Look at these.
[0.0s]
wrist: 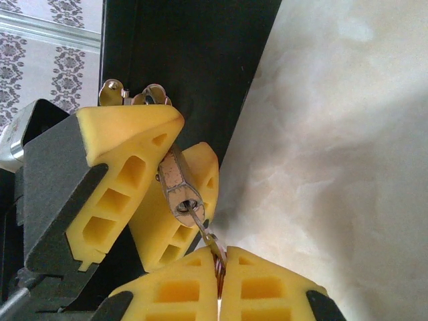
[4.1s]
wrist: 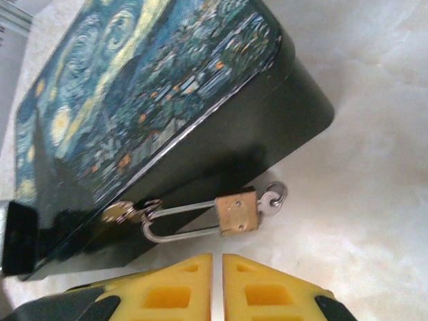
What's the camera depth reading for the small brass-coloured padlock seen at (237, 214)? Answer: That's 16.8 centimeters.
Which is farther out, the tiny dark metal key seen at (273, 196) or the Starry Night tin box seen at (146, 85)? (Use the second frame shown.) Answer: I think the tiny dark metal key.
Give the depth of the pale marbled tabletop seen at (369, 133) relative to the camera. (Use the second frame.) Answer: 15.4 centimeters from the camera.
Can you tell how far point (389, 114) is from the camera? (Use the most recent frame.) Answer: Looks like 15.0 centimeters.
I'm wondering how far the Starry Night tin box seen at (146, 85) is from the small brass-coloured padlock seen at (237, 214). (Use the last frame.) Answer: The distance is about 9.2 centimeters.
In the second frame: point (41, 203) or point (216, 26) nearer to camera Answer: Point (216, 26) is nearer.
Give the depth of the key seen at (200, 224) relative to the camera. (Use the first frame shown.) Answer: Estimated at 10.5 centimeters.
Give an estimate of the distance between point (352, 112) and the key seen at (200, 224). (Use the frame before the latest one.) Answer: Straight line: 6.9 centimeters.
